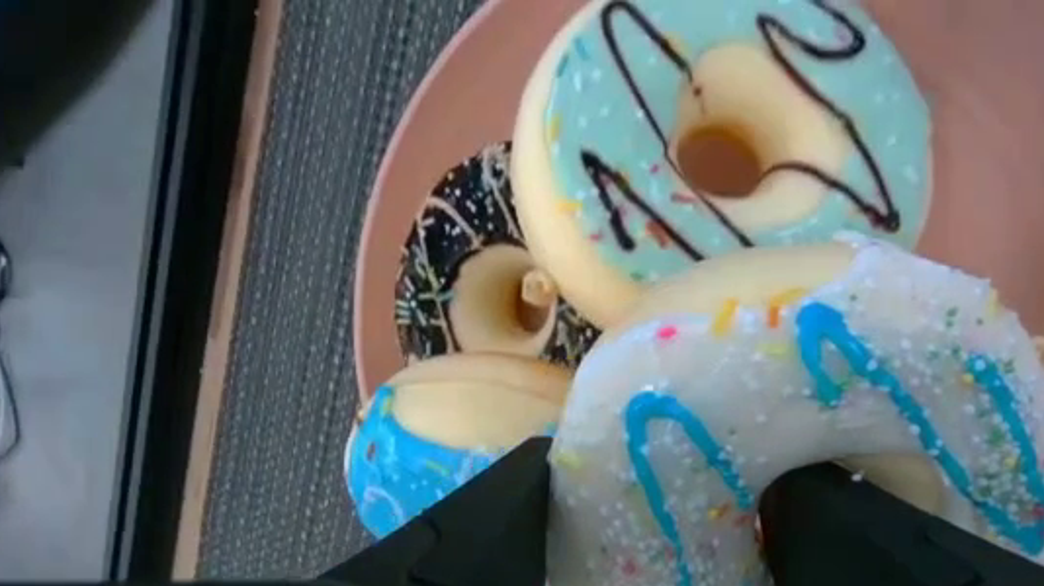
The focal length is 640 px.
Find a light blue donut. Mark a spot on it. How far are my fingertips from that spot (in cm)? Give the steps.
Where the fingertips would meet: at (662, 469), depth ≈ 11.0 cm
Light blue donut: at (626, 192), depth ≈ 10.6 cm
Ahead = object depth - fingertip depth = 10.6 - 11.0 = -0.4 cm
Right of the fingertips ≈ -0.6 cm
Down from the fingertips ≈ -4.7 cm
Distance = √(ahead² + right² + down²) = √((-0.4)² + (-0.6)² + (-4.7)²) = 4.8 cm
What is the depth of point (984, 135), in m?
0.124
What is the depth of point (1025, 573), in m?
0.061
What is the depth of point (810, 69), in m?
0.111
